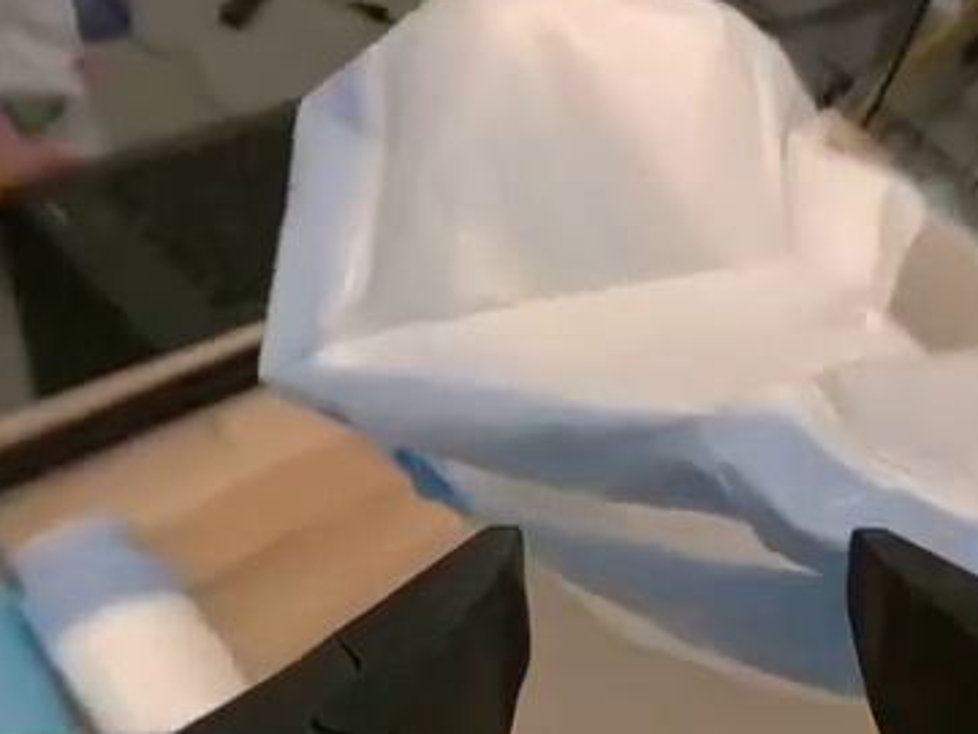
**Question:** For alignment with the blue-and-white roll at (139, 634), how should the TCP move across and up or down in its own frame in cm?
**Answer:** 22.1 centimeters to the left; 16.7 centimeters down.

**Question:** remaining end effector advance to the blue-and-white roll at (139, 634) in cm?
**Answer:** 23.6 centimeters.

